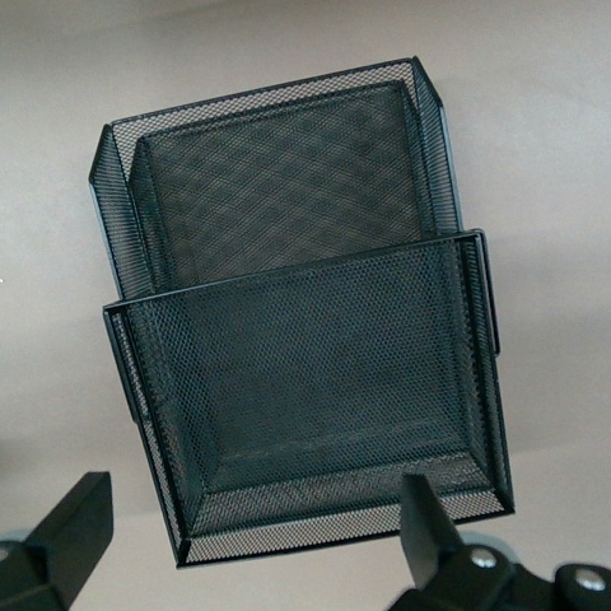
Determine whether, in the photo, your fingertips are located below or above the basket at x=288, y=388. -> Below.
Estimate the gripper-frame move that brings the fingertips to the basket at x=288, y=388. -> 0.9 cm to the right / 5.7 cm down / 31.6 cm forward.
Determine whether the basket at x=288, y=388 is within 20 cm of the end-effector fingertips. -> No.
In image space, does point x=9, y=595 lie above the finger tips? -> No.
